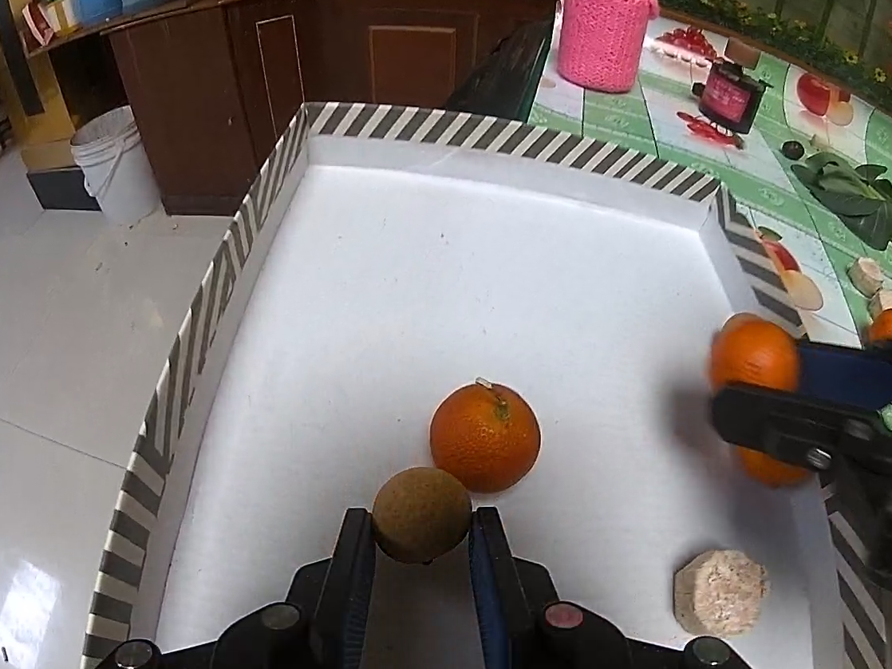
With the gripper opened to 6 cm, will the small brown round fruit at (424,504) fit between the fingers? yes
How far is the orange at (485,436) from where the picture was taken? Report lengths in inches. It's about 5.0 in away.
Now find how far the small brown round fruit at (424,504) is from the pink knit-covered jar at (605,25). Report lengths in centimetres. roughly 41.4 cm
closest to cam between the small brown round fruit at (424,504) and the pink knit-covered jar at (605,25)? It looks like the small brown round fruit is nearer.
